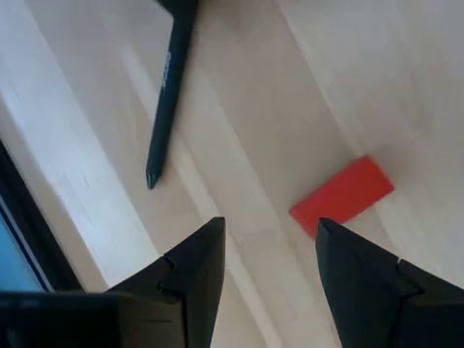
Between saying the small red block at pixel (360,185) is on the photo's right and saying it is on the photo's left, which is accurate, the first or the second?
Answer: the first
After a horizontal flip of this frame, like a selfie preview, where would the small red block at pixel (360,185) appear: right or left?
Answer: left
